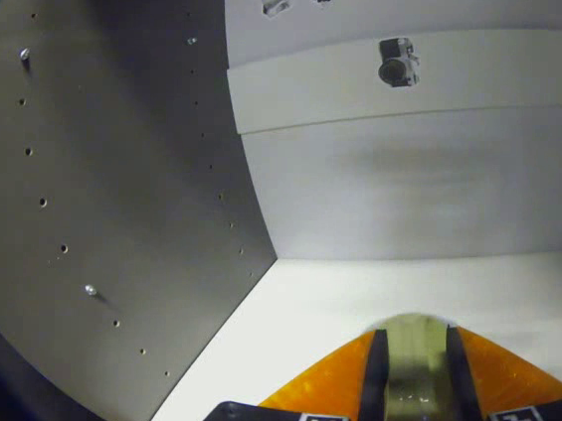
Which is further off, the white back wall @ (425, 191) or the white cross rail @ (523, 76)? That would be the white back wall.
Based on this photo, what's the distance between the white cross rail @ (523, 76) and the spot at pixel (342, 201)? Approximately 8.1 inches.
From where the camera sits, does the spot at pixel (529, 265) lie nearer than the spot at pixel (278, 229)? yes
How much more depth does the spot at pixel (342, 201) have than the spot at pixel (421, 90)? About 3.1 inches further away.
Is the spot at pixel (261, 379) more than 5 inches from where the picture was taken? yes
